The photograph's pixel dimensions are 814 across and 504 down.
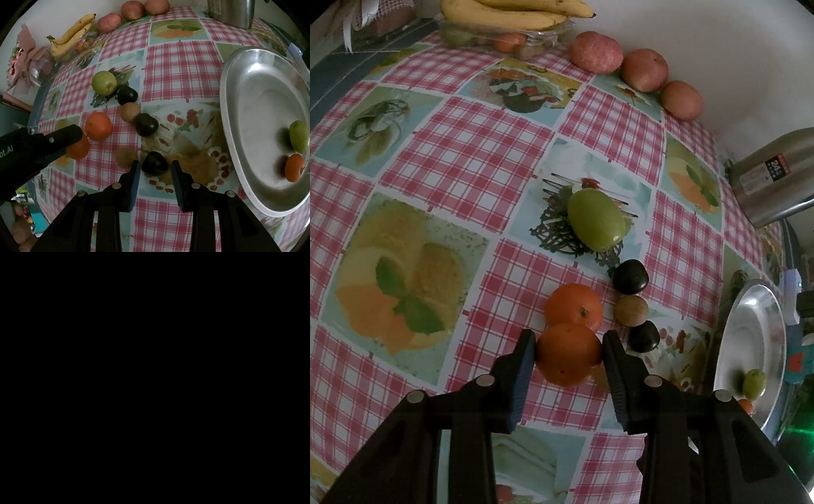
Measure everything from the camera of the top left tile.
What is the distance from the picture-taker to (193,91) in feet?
0.450

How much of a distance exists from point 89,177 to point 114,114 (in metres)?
0.106

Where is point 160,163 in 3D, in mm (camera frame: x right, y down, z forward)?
(7, 32, 122)

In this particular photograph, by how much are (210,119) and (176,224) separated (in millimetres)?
130

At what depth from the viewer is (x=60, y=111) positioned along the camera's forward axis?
0.733 ft

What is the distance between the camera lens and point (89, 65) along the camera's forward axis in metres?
0.223

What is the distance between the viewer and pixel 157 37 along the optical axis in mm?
177

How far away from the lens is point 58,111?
22.8 centimetres

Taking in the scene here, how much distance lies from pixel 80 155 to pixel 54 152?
1.38 inches

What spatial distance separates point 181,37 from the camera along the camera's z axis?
0.530 feet

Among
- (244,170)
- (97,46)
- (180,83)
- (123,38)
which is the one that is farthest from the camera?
(97,46)

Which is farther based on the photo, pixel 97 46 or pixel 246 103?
pixel 97 46

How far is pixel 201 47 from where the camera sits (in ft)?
0.483

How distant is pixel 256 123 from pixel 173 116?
107 millimetres

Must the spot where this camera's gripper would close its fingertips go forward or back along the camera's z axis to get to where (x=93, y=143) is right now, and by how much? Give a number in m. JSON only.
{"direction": "forward", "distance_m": 0.037}

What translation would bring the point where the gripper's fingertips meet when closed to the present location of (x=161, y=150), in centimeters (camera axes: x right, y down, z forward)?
(0.8, -1.7, 0.5)

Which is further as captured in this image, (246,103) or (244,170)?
(246,103)

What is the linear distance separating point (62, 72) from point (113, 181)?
417 millimetres

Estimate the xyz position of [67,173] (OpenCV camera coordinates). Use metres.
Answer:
(-0.166, 0.077, 0.173)

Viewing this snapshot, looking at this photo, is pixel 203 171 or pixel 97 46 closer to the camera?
pixel 203 171

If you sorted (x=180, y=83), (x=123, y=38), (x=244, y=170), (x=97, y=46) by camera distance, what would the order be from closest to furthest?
1. (x=244, y=170)
2. (x=180, y=83)
3. (x=123, y=38)
4. (x=97, y=46)

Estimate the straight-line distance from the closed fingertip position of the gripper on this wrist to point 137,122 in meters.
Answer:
0.053

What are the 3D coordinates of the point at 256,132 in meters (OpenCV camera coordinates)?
(0.121, -0.001, 0.103)

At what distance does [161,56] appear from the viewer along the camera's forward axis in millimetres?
164

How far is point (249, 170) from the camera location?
3.66 inches

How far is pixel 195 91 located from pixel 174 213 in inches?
5.85

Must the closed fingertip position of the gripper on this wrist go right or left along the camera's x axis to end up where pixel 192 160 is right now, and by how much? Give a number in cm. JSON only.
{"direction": "right", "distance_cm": 4.0}
